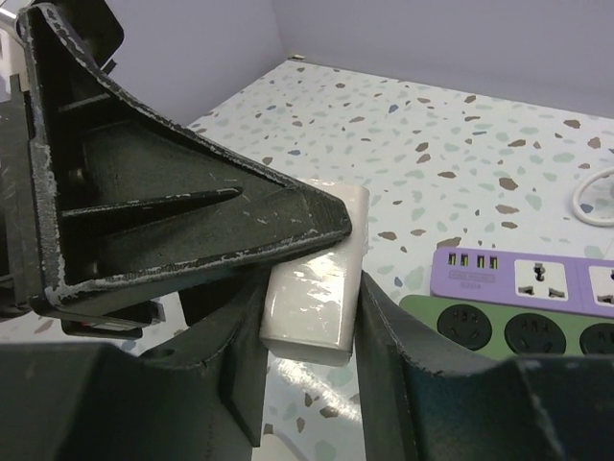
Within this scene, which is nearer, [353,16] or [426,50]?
[426,50]

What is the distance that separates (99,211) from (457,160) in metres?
0.403

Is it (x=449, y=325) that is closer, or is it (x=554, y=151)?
(x=449, y=325)

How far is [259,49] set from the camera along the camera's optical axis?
737mm

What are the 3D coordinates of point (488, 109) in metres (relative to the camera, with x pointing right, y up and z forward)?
(0.223, 0.162, 0.480)

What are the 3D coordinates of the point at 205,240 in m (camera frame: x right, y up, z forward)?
(-0.032, -0.001, 0.112)

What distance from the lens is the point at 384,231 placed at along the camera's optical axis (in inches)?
15.02

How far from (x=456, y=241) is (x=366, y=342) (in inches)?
10.98

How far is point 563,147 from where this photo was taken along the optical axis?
1.334 ft

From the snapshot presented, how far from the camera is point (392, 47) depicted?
1.949ft

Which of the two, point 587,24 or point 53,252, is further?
point 587,24

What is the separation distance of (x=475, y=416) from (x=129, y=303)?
9.6 cm

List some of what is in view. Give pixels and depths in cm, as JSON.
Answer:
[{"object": "green power strip", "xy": [508, 331], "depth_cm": 25.7}]

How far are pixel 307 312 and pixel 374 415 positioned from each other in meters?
0.035

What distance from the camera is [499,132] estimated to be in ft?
1.466

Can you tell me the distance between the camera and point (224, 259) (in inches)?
4.20

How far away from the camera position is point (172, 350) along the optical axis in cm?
7.6

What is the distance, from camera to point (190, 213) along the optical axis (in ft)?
0.375
